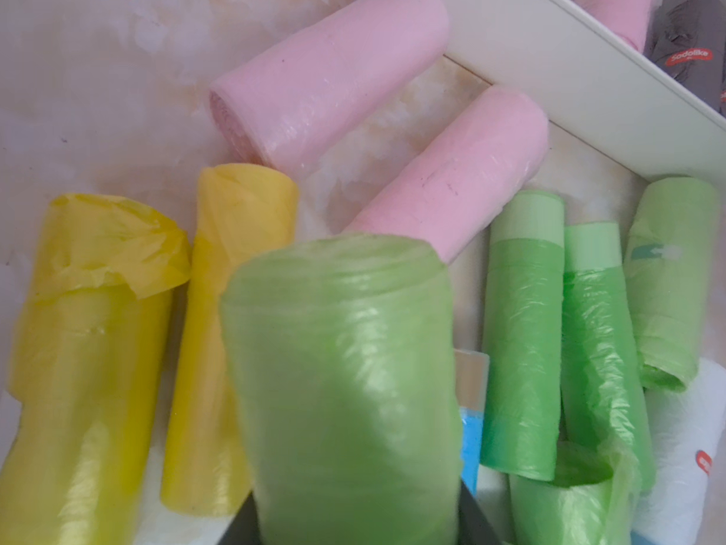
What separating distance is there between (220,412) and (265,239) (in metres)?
0.065

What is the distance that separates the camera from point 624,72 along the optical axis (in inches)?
8.69

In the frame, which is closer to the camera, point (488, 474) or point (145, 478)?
point (145, 478)

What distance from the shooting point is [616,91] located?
0.768ft

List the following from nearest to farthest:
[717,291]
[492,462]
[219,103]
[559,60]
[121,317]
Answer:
1. [121,317]
2. [219,103]
3. [492,462]
4. [559,60]
5. [717,291]

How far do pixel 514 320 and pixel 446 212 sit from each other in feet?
0.231

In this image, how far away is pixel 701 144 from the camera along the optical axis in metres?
0.252

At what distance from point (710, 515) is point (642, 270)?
0.186m

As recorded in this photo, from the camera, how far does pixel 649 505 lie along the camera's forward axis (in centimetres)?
22.3

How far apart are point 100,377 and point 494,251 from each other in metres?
0.202

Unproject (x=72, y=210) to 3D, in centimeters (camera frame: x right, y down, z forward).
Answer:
(-10.4, -2.1, 14.0)

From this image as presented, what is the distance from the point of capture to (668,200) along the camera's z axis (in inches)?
10.73

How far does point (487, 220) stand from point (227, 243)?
133 mm

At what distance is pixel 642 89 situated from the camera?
0.227 m

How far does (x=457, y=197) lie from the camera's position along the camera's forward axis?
19.7 centimetres

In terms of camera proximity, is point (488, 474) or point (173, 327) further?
point (488, 474)

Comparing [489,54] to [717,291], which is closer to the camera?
[489,54]

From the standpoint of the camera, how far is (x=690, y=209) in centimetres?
26.5

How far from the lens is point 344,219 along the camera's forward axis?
22.3 cm

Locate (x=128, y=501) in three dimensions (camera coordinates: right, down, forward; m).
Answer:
(-0.086, 0.078, 0.143)

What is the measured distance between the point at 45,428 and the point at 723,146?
36.9cm

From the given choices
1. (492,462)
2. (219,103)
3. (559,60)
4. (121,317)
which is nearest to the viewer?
(121,317)

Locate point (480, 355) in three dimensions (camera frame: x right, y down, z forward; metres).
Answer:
(0.057, 0.038, 0.194)
